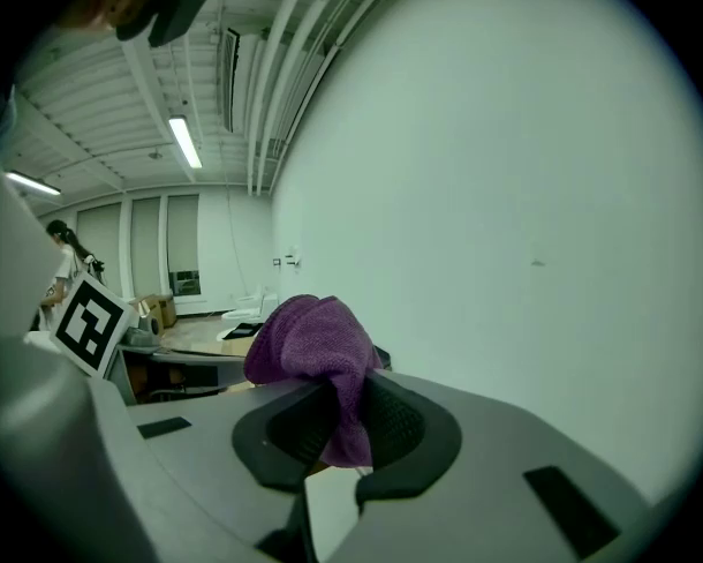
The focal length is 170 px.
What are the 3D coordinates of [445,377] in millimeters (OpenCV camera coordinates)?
(266, 274, 423)

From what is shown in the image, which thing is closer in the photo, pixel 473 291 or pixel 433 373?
pixel 473 291

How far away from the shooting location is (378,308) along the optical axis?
2.195ft

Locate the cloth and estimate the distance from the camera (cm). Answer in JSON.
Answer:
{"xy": [309, 336], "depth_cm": 9.6}

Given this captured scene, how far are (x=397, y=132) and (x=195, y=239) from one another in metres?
3.781

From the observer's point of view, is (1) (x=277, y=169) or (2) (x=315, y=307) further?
(1) (x=277, y=169)

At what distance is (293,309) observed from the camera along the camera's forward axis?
4.13 inches

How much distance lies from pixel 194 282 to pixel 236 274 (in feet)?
2.808

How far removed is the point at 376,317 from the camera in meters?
0.685

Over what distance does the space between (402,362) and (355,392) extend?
56.1cm

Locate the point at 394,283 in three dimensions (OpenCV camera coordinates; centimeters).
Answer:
(14.7, 0.6, 58.3)

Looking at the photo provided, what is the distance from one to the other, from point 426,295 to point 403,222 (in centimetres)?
24.1

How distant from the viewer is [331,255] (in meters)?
0.995

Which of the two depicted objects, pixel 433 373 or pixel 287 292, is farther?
pixel 287 292

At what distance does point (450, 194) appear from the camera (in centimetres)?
38.2

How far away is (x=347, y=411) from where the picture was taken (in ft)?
0.284

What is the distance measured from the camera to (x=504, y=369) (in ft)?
0.950

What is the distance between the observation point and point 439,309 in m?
0.441
